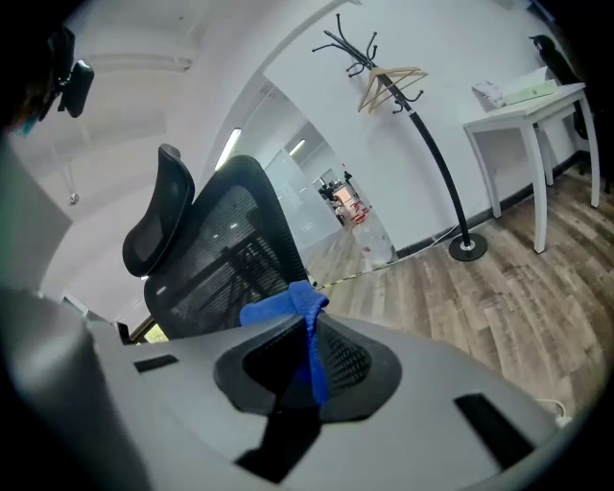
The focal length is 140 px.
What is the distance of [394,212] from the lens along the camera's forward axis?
41.80 inches

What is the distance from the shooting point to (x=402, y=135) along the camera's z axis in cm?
75.7

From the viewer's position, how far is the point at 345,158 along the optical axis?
3.276 feet

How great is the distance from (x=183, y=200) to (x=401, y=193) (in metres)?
1.23

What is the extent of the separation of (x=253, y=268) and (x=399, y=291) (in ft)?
3.69

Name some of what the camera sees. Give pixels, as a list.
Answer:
- blue cloth [304, 300]

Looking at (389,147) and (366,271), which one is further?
(366,271)

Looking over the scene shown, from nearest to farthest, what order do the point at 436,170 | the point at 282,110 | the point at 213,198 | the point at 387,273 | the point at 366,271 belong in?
the point at 213,198, the point at 436,170, the point at 387,273, the point at 366,271, the point at 282,110

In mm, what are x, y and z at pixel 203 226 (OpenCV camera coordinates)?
(-178, -27, 209)

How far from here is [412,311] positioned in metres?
0.77

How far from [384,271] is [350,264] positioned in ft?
1.83

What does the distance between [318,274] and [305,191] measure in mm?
2078

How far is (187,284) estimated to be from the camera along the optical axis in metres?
0.22

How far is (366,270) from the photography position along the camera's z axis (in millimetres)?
1457

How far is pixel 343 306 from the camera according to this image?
1.24 metres

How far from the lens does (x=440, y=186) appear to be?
2.649 ft

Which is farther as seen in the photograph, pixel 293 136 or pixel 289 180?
pixel 289 180

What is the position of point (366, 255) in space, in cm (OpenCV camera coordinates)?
(55.4, 12.4, 140.6)
